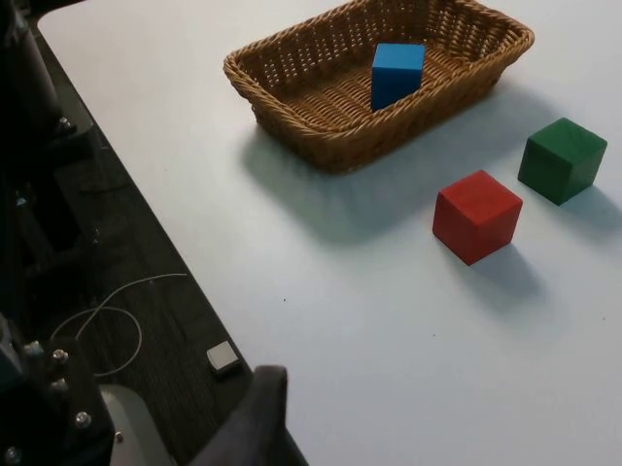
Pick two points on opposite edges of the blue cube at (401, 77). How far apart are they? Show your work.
Actual size ≈ 4.9 cm
Opposite edges: (372, 75), (421, 79)
Size in the image = √((421 - 372)² + (79 - 75)²) = 49 px
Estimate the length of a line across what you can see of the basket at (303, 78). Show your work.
Actual size ≈ 28.9 cm
Opposite edges: (261, 124), (509, 18)
Size in the image = √((509 - 261)² + (124 - 18)²) = 270 px
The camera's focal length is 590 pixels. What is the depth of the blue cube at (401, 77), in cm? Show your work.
Distance from the camera = focal length · actual size / size in the image = 590 · 4.9 / 49 = 59.0 cm
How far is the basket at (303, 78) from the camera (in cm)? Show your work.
Distance from the camera = focal length · actual size / size in the image = 590 · 28.9 / 270 = 63.2 cm
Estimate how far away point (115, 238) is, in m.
1.561
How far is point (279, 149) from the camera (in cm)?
61.8
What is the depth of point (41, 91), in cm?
45.9
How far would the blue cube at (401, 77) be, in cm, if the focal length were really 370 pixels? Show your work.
Distance from the camera = focal length · actual size / size in the image = 370 · 4.9 / 49 = 37.0 cm
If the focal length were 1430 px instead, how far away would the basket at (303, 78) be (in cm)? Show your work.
Distance from the camera = focal length · actual size / size in the image = 1430 · 28.9 / 270 = 153.1 cm
